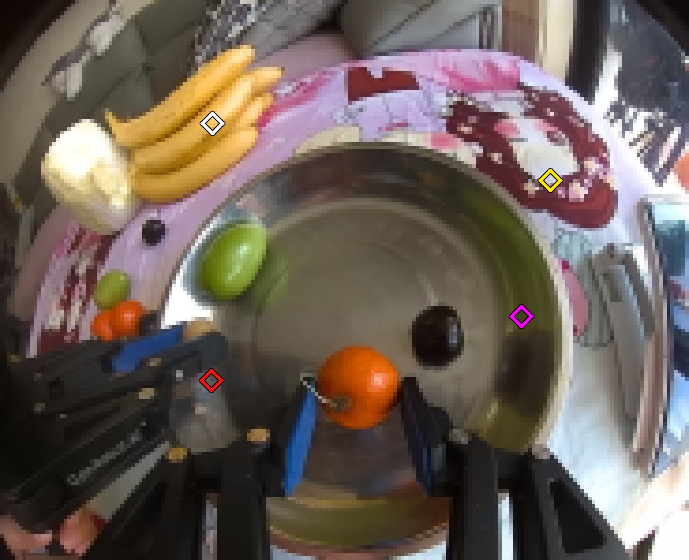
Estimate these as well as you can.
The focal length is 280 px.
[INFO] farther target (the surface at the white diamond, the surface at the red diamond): The surface at the white diamond
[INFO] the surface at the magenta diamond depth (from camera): 12.0 cm
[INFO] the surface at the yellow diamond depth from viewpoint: 15.4 cm
